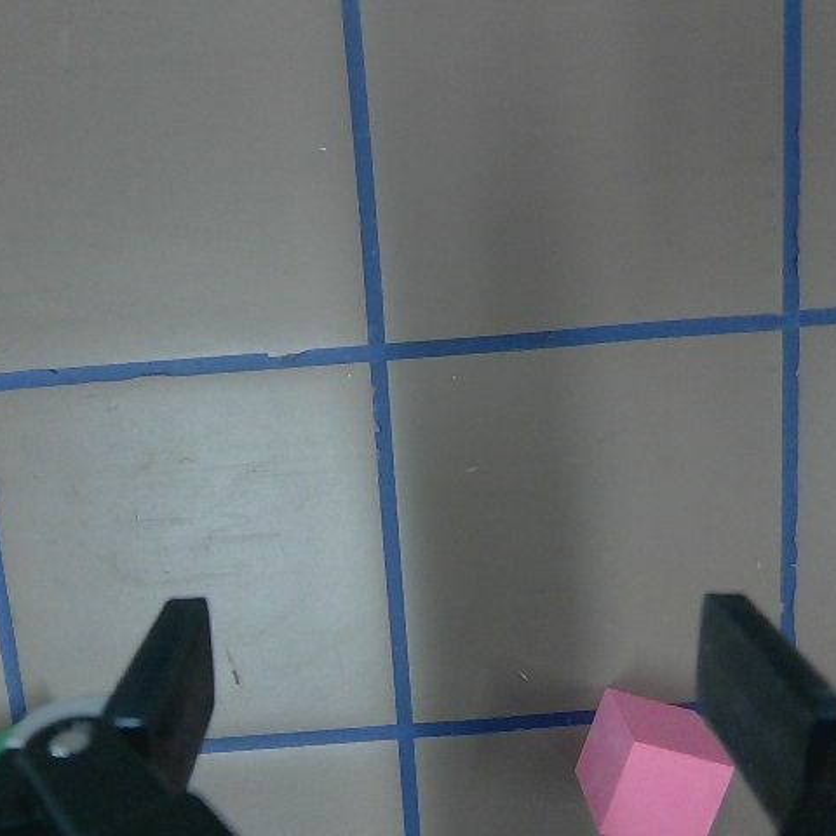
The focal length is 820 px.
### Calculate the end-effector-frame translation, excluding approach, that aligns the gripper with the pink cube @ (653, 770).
12.5 cm right and 21.2 cm down

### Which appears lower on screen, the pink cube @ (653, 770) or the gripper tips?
the pink cube @ (653, 770)

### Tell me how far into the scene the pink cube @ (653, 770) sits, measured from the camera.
44.7 cm

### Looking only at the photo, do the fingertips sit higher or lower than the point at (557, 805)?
higher

